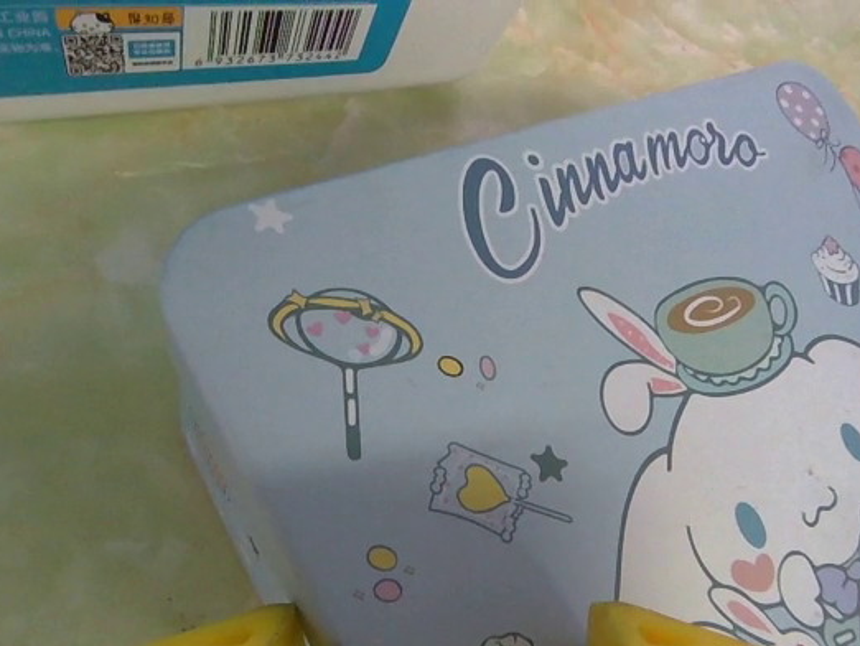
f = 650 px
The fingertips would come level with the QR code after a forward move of 9.3 cm.
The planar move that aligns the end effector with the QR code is 8.1 cm to the left and 6.9 cm up.
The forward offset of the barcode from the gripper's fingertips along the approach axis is 11.2 cm.
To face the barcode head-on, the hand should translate 4.3 cm to the left and 7.3 cm up.
